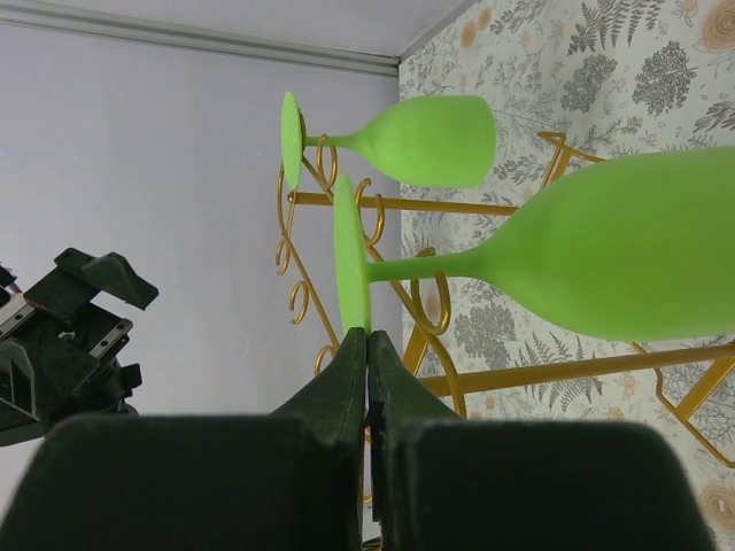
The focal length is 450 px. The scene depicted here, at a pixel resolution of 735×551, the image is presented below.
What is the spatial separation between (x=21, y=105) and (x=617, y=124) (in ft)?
2.834

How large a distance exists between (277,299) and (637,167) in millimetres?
810

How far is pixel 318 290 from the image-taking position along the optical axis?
0.925m

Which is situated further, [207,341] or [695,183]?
[207,341]

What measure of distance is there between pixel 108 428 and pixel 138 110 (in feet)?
2.933

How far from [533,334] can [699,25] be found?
1.195 ft

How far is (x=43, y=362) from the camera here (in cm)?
37.6

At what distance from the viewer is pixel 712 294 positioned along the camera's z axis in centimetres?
12.2

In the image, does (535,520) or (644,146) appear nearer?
(535,520)

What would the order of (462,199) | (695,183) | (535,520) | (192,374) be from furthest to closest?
(192,374)
(462,199)
(695,183)
(535,520)

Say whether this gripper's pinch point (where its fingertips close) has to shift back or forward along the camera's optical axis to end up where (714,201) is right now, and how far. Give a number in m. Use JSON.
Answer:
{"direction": "back", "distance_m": 0.030}

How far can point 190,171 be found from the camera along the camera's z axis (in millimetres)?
817

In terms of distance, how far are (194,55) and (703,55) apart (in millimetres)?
768

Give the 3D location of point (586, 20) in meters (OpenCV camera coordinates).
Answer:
(0.237, -0.287, 0.490)

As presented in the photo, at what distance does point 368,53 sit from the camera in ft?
2.955

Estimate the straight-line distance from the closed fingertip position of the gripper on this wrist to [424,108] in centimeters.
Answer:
27.5

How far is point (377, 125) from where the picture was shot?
14.64 inches

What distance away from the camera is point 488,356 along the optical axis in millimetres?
679

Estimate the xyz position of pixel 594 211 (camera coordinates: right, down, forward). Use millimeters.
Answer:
(63, -20, 127)

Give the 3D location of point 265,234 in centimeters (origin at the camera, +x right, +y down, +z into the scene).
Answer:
(-20.6, -8.9, 87.7)

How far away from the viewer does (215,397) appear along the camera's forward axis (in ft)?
2.823

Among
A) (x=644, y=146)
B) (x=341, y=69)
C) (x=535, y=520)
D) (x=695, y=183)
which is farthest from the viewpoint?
(x=341, y=69)

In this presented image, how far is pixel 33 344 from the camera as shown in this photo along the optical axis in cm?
39.1

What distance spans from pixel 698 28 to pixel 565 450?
1.651 feet

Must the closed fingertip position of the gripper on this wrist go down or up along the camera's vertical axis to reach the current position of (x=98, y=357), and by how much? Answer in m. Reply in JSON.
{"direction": "down", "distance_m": 0.049}

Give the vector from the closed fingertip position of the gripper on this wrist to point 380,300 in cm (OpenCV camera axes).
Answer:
(2.0, 2.3, 81.9)

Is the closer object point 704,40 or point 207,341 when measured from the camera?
point 704,40
